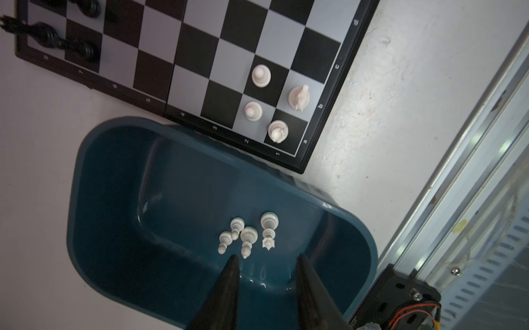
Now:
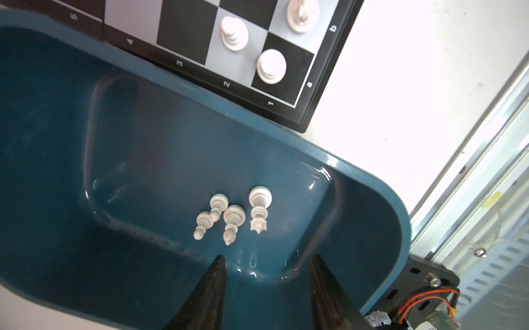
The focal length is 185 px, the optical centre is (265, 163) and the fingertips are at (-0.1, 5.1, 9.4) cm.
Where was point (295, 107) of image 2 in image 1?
[295, 156]
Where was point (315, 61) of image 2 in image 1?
[308, 127]
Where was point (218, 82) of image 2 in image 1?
[240, 139]
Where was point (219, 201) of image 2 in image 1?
[238, 224]
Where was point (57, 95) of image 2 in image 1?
[131, 151]
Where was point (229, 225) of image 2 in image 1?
[245, 242]
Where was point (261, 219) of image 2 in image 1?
[270, 239]
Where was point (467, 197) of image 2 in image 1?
[439, 224]
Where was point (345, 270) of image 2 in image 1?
[334, 281]
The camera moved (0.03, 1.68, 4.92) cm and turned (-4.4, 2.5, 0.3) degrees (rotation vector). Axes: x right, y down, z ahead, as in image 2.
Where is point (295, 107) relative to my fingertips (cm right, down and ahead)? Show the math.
Same point in image 1: (295, 156)
Lens distortion: small, but non-square pixels can throw off triangulation
Estimated depth ≈ 12.7 cm
Right of the camera ≈ 2.0 cm
Down from the camera ≈ -3.6 cm
From the fingertips = (right, down, depth) - fingertips = (2.0, -3.6, 12.7) - (-0.1, 5.1, 9.4) = (2.1, -8.7, 3.3) cm
Between the fingers? no
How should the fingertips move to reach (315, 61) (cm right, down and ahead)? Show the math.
Same point in image 1: (308, 127)
Lens distortion: small
Corrected for the turn = (308, 127) rotated by (4.4, -2.5, -0.3) degrees = (300, 112)
Shift in y = 112 - 61 = 51 px
Pixels from centre = 112 - 163 = -51 px
Depth = (focal length × move down - pixels from centre × move ahead) / shift = (185 × 1.68 - (-51) × 4.92) / 51 = (310.8 - (-250.92)) / 51 = 561.72 / 51 = 11.0 cm
Right of the camera ≈ 3.0 cm
Down from the camera ≈ -5.7 cm
From the fingertips = (right, down, depth) - fingertips = (3.0, -5.7, 11.0) - (-0.1, 5.1, 9.4) = (3.1, -10.8, 1.6) cm
Between the fingers? no
